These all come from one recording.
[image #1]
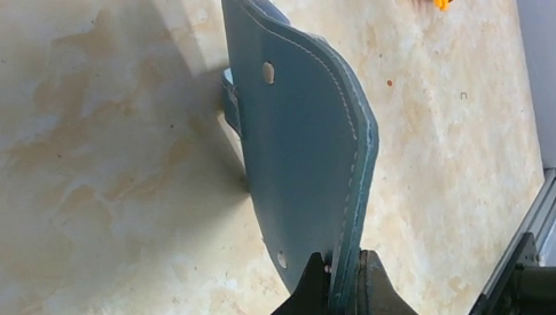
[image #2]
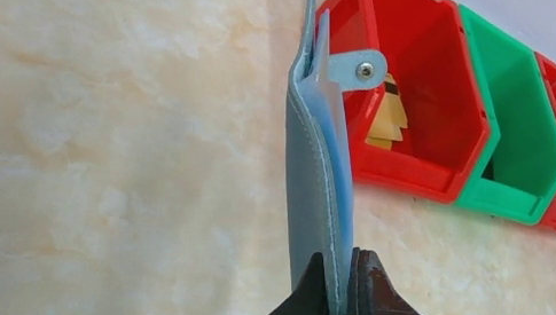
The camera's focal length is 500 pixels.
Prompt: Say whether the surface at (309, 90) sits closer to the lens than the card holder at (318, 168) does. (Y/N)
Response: N.

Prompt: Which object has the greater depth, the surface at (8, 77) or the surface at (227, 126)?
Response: The surface at (227, 126).

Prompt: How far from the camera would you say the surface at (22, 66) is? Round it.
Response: 0.29 m.

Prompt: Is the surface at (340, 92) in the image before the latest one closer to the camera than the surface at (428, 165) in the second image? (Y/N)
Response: Y.

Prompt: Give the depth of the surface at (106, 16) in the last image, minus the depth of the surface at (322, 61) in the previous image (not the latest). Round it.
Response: 0.21 m.

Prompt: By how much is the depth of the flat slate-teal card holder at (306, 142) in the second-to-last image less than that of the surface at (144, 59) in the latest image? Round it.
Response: 0.19 m.

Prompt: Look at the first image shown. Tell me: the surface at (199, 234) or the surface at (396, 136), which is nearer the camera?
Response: The surface at (199, 234).

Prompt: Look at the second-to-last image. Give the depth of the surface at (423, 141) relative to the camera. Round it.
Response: 0.41 m.

